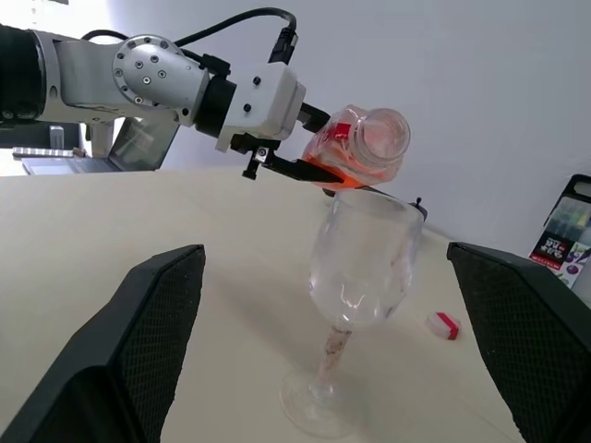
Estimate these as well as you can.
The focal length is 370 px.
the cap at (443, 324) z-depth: 405 millimetres
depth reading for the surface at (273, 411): 277 millimetres
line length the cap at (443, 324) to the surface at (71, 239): 454 millimetres
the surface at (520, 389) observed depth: 72 millimetres
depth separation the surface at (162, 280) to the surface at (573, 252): 438 millimetres
